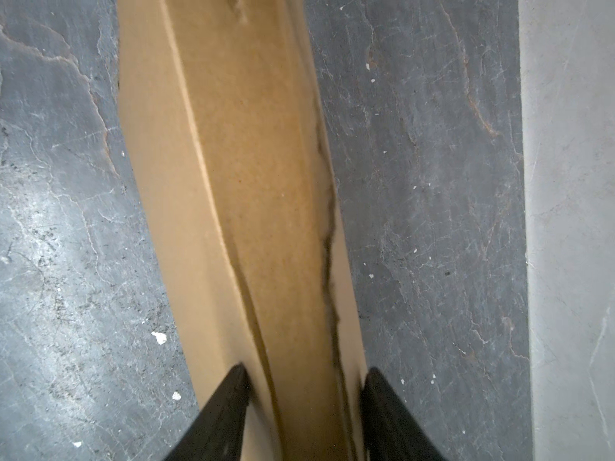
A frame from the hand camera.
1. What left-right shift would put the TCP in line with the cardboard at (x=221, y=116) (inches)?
0.8 in to the left
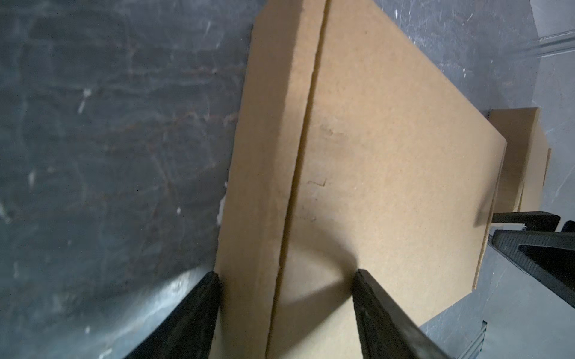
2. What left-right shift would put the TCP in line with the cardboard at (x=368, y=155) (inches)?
1.5 in to the right
